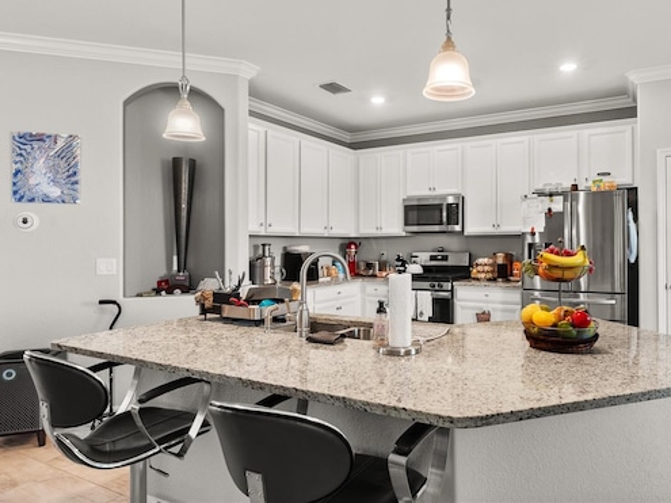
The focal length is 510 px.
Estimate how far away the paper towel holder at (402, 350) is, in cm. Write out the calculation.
Endpoints: (378, 352), (421, 346)
Physical span ~ 15.2 cm
Apparent span = sqrt((421 - 378)**2 + (352 - 346)**2) = 43 px
Distance from the camera = focal length * physical span / apparent span = 510 * 15.2 / 43 = 180.3 cm
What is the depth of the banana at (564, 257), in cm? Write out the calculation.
Endpoints: (538, 259), (589, 259)
Physical span ~ 19.3 cm
Apparent span = 589 - 538 = 51 px
Distance from the camera = focal length * physical span / apparent span = 510 * 19.3 / 51 = 193.0 cm
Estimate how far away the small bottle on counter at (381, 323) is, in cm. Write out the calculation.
Endpoints: (380, 299), (379, 348)
Physical span ~ 18.3 cm
Apparent span = sqrt((380 - 379)**2 + (348 - 299)**2) = 49 px
Distance from the camera = focal length * physical span / apparent span = 510 * 18.3 / 49 = 190.5 cm
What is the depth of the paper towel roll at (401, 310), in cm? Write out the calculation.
Endpoints: (400, 273), (400, 347)
Physical span ~ 25.1 cm
Apparent span = 347 - 273 = 74 px
Distance from the camera = focal length * physical span / apparent span = 510 * 25.1 / 74 = 173.0 cm
